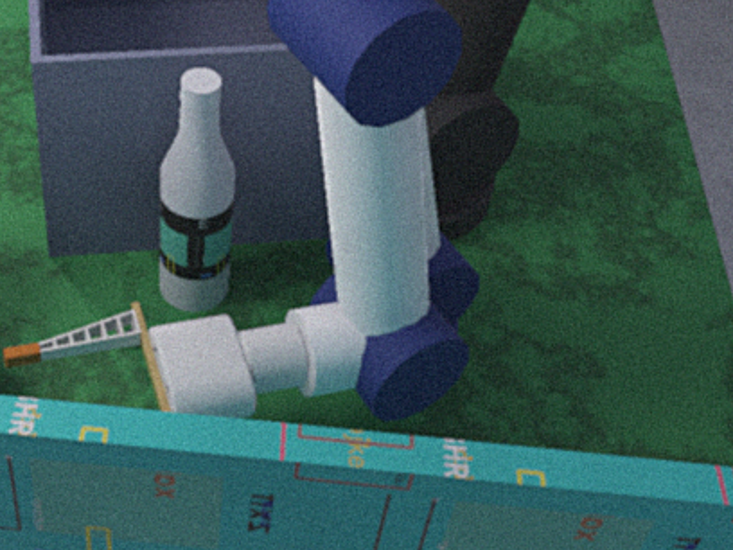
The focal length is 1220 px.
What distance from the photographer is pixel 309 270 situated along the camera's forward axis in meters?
1.10

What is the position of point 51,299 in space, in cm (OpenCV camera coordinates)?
(-27.3, 2.2, 103.6)

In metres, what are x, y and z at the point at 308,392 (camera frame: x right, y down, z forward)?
(-0.043, 0.087, 0.905)

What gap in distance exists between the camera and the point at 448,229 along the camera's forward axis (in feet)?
3.69

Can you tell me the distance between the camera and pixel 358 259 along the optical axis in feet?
2.78

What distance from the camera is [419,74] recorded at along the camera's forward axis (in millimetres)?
753

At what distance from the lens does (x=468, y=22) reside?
1.00 meters

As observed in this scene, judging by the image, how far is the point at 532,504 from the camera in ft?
1.85

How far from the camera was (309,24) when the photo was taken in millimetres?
738

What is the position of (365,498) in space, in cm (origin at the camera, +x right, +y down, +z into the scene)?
(-0.1, 10.2, 56.4)

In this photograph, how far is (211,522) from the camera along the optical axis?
58.3 cm

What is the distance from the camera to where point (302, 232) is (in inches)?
43.89
